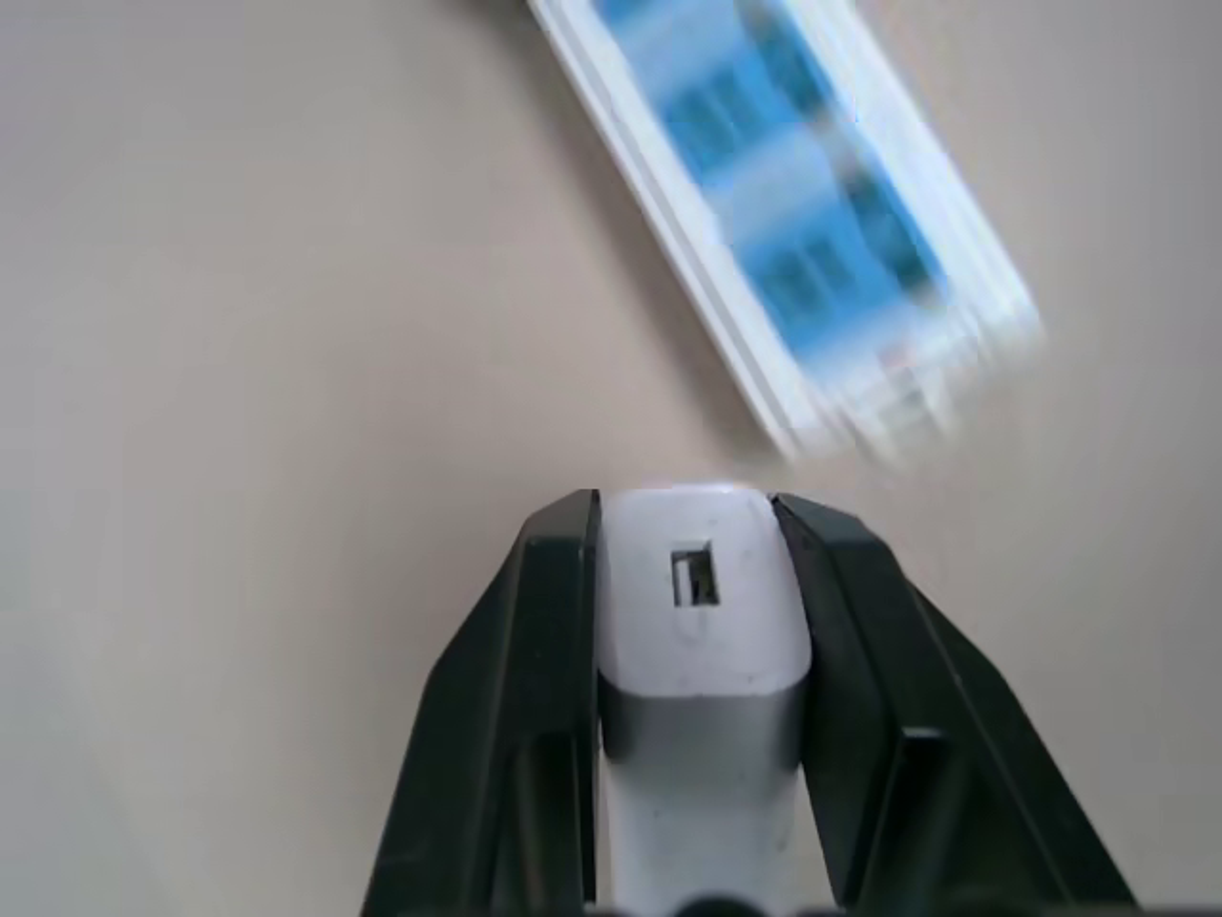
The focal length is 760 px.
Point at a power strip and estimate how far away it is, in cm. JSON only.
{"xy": [860, 295], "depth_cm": 15.1}
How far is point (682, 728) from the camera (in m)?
0.07
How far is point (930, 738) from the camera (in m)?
0.06
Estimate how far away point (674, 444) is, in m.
0.19
